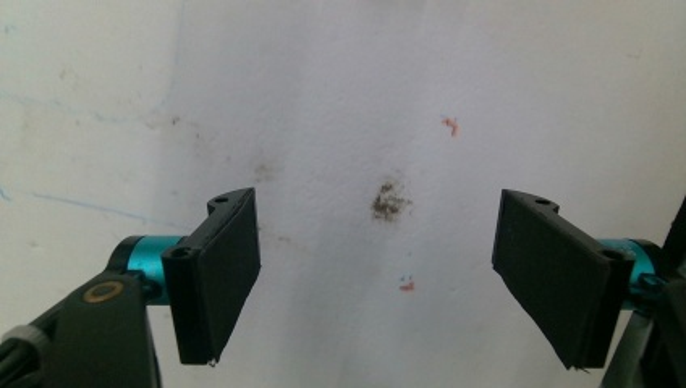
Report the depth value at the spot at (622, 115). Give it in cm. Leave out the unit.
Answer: 19.1
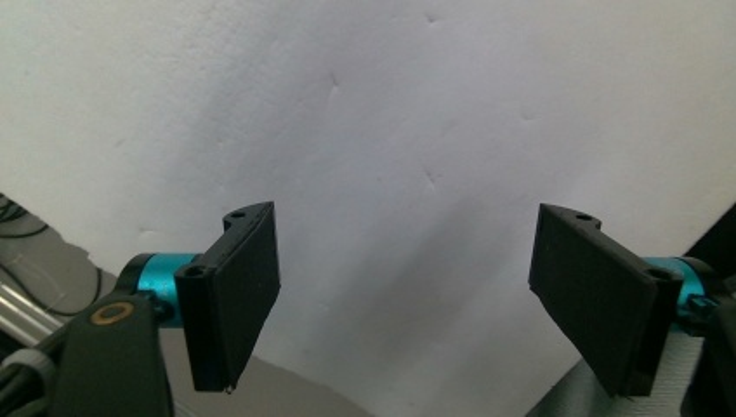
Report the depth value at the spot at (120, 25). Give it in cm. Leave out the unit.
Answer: 12.8
